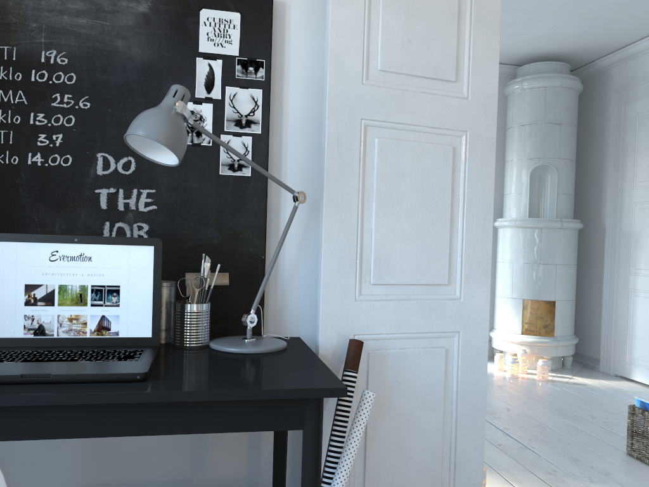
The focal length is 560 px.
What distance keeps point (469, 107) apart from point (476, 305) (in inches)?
28.1

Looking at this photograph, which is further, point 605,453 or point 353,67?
point 605,453

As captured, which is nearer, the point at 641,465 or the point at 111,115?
the point at 111,115

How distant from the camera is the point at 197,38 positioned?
1846 millimetres

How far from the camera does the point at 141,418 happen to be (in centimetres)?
120

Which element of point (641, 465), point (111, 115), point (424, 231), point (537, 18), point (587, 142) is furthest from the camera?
point (587, 142)

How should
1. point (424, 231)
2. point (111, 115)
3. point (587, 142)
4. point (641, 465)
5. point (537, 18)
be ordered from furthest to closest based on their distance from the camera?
point (587, 142), point (537, 18), point (641, 465), point (424, 231), point (111, 115)

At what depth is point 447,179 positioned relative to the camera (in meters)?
1.99

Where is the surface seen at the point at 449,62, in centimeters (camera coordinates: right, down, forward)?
(44, -67, 197)

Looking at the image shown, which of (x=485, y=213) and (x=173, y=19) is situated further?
(x=485, y=213)

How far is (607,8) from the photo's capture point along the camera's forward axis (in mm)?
4025

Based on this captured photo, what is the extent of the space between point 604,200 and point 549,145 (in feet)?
2.51

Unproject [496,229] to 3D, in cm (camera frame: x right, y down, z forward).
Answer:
(167, -24, 545)

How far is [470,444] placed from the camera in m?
2.05

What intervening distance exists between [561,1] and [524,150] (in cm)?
137

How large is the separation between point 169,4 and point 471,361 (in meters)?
1.60

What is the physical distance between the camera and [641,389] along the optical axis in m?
4.43

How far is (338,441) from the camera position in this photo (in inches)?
65.9

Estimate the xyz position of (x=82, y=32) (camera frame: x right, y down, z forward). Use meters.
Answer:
(-0.76, -0.70, 1.77)

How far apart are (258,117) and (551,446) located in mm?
2411

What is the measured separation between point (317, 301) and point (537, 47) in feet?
13.2

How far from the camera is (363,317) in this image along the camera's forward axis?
188 centimetres

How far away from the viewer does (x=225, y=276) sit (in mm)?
1760
